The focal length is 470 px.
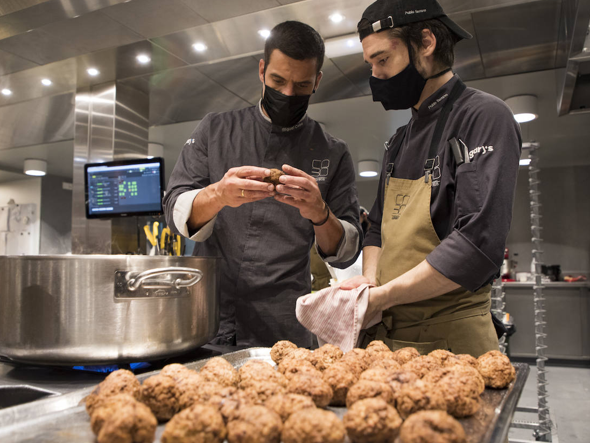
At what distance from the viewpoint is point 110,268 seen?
90cm

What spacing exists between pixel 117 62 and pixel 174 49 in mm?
514

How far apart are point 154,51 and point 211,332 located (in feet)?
9.07

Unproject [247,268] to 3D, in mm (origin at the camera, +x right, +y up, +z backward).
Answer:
(-146, -142, -1439)

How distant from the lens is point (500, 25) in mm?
3025

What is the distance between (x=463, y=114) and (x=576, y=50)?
2.05 meters

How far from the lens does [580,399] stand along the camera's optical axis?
4.68 m

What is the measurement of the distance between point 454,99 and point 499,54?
8.93 feet

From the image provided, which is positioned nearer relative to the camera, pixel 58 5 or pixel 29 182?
pixel 58 5

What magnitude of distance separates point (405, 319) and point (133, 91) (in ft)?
11.6

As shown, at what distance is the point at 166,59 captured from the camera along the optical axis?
3.48m

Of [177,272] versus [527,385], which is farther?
[527,385]

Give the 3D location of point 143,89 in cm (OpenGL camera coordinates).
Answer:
(-131, 114, -409)

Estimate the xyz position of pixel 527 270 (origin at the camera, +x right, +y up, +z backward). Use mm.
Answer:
(4214, -897, -8668)

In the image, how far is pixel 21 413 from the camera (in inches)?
24.9

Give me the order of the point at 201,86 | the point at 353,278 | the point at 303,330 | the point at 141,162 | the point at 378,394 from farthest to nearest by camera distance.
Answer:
the point at 201,86
the point at 141,162
the point at 303,330
the point at 353,278
the point at 378,394

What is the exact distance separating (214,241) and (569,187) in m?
8.56

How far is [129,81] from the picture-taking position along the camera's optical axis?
3.91 metres

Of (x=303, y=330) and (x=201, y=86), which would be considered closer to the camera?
(x=303, y=330)

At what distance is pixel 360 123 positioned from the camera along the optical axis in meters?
5.79

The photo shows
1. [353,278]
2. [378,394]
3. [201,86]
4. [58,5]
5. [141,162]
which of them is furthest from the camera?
[201,86]

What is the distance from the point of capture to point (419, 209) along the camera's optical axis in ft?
3.95

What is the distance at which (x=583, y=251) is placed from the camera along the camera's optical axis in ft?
27.4
